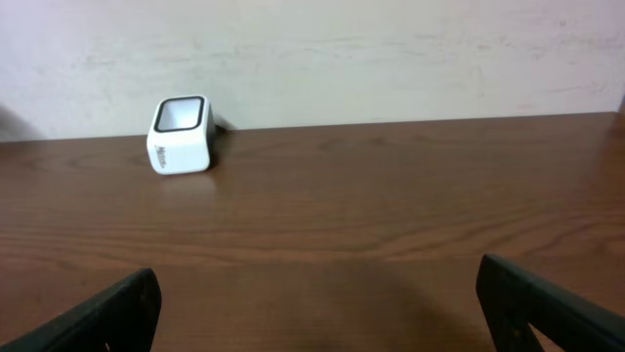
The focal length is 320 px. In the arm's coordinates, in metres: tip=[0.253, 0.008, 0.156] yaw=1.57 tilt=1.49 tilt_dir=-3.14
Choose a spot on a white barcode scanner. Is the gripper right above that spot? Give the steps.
White barcode scanner: at (181, 135)
Where the gripper would land: below the image
Error right in the image: about -0.198 m
Error up in the image: about 0.366 m
Image right, in the arm's axes = (cos(yaw), sin(yaw)) = (cos(1.57), sin(1.57)) = (0.001, 1.000)
Image up, in the arm's axes = (-sin(yaw), cos(yaw)) = (-1.000, 0.001)
Move = error right * image right + error up * image up = -0.198 * (0.001, 1.000) + 0.366 * (-1.000, 0.001) = (-0.366, -0.198) m
New position = tip + move = (0.253, 0.008) + (-0.366, -0.198) = (-0.113, -0.190) m
Distance to move = sqrt((-0.366)^2 + (-0.198)^2) = 0.416 m
Lined up (within 0.02 m)? 0.416 >= 0.02, so no
